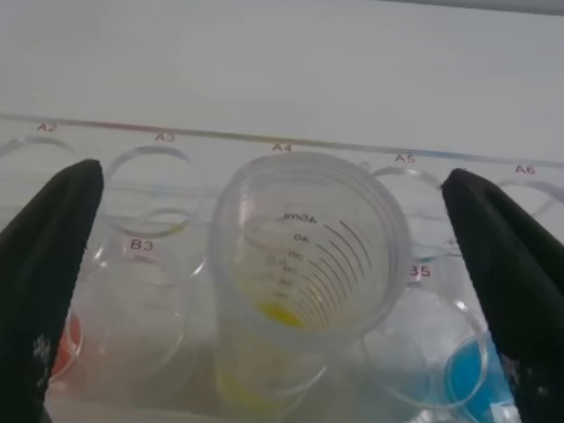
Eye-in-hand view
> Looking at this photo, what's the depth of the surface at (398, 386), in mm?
Around 176 millimetres.
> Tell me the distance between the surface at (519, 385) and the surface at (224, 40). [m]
~0.226 metres
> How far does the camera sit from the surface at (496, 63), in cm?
27.4 centimetres, roughly.
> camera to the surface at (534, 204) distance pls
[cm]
I'd estimate 22.8 centimetres.
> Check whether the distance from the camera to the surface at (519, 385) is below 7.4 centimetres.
No
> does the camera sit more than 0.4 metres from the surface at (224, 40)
No
